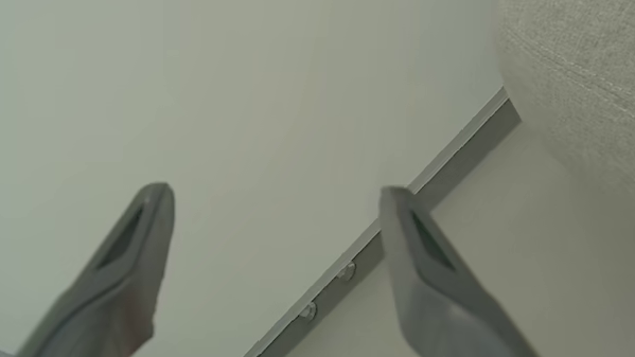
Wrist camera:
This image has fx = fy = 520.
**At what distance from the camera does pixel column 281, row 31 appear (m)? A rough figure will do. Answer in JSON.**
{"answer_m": 0.63}

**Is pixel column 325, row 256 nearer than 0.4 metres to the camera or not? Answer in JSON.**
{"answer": false}

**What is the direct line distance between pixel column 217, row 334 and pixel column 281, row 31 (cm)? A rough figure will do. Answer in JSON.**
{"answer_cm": 52}

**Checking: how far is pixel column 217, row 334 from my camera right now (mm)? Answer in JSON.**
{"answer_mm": 873}

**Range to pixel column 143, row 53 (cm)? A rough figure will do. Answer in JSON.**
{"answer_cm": 61}

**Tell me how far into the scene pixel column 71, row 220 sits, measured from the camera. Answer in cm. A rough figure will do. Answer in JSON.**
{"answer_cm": 71}

